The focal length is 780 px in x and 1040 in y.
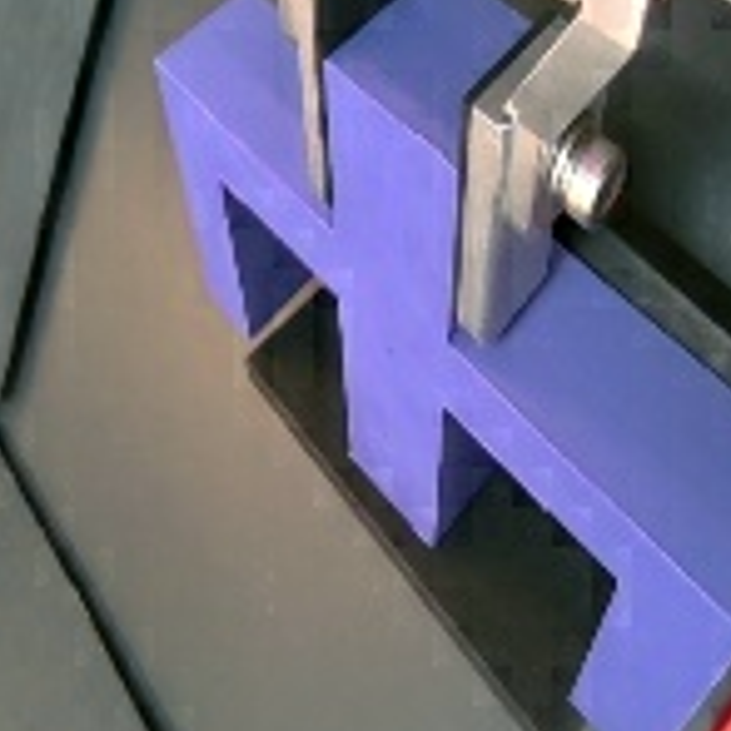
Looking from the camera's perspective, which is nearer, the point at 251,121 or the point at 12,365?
the point at 251,121

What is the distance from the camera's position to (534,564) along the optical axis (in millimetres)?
198

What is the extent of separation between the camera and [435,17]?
5.52 inches

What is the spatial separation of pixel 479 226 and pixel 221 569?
0.20 meters

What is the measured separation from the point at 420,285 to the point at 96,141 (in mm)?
229

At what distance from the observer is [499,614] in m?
0.19

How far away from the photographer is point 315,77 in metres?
0.14

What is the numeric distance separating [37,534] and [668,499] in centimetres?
30.8

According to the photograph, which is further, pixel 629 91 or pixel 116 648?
pixel 116 648

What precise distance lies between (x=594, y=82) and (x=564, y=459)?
5.1 centimetres

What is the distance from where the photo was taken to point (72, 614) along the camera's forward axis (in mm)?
341

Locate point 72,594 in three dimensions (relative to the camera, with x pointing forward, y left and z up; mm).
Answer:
(345, 131, -77)

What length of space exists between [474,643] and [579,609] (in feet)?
0.09

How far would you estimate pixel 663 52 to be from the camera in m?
0.19

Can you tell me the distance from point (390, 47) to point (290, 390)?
10.2 centimetres

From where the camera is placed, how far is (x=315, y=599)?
269 mm

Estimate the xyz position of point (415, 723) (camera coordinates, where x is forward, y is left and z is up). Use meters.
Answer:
(0.246, -0.016, -0.086)

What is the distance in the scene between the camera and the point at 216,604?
299 millimetres

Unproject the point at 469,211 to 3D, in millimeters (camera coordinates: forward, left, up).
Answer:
(125, -17, 19)

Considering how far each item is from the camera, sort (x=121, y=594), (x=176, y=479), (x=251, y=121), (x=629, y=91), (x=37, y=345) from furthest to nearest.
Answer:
1. (x=37, y=345)
2. (x=121, y=594)
3. (x=176, y=479)
4. (x=629, y=91)
5. (x=251, y=121)

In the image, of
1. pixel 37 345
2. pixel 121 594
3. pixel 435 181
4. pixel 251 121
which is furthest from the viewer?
pixel 37 345

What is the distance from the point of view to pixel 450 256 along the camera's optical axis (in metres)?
0.14

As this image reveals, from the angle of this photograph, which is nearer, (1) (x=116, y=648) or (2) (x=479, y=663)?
(2) (x=479, y=663)
